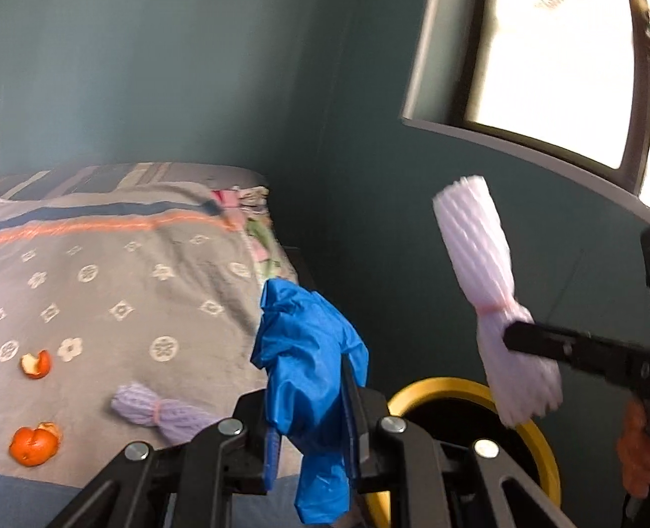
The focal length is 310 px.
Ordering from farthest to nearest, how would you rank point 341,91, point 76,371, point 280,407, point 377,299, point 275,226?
point 275,226, point 341,91, point 377,299, point 76,371, point 280,407

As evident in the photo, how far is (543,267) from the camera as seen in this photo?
436 millimetres

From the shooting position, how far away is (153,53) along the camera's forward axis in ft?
3.70

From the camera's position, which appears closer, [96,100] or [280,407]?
[280,407]

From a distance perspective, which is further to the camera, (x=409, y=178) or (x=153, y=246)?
(x=409, y=178)

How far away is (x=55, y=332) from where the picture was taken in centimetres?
34.2

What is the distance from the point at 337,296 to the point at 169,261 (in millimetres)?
831

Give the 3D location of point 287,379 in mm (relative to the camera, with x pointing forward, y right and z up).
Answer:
(85, -11, -34)

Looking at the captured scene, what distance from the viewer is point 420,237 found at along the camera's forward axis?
79.9cm

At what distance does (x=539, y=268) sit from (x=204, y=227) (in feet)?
2.29

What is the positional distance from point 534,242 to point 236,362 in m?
0.53

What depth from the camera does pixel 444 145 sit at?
0.70 m

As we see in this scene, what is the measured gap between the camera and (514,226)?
0.50 metres

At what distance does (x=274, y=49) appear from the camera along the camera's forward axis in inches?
51.56

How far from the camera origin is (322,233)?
1.54 m

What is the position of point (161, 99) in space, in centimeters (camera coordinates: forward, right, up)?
(127.1, -83.2, 88.5)

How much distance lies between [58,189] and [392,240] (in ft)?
4.46

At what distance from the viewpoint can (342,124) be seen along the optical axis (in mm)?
1362

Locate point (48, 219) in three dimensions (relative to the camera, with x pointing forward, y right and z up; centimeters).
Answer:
(57.6, -74.5, 14.6)

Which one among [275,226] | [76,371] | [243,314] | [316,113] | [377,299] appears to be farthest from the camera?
[275,226]

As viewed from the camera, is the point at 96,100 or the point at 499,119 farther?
the point at 96,100

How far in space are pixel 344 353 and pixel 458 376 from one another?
2.014ft

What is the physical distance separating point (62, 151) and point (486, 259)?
1.98 metres
